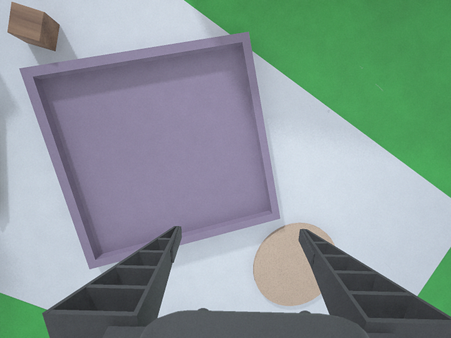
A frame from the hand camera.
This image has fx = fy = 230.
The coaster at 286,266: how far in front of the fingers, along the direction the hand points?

Roughly 2.6 inches.

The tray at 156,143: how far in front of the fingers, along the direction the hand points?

Roughly 2.7 inches.

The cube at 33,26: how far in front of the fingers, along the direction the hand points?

Roughly 2.0 inches.

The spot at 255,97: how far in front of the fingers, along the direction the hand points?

Roughly 3.2 inches.

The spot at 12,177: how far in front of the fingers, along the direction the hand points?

Roughly 1.8 inches.

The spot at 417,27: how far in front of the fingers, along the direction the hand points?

Roughly 5.4 inches.

